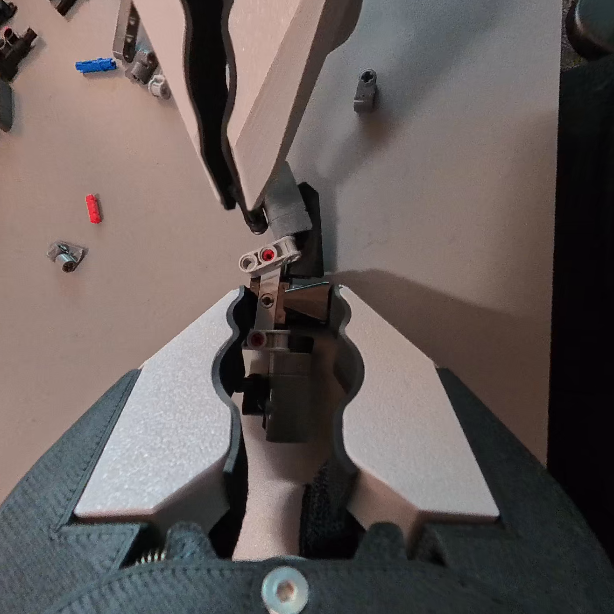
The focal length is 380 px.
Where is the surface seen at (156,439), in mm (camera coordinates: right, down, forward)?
(-30, 27, 72)

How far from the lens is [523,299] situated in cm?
14.4

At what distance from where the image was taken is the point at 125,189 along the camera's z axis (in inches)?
7.69

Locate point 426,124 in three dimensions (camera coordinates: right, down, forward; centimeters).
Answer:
(4.9, -7.5, 16.6)

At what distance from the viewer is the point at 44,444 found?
0.18m

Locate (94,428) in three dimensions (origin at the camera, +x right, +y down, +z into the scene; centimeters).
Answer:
(-4.4, 2.5, 7.3)

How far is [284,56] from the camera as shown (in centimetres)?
9.3

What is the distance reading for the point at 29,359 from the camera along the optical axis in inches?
7.46

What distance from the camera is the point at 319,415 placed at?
152 millimetres

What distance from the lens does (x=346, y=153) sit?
17.1cm

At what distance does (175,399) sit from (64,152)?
0.20 m

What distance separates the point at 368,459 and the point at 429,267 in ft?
0.34

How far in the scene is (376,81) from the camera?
16.7 centimetres

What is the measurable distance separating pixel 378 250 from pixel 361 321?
0.186ft

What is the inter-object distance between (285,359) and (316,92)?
0.13m

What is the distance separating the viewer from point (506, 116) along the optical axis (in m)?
0.16
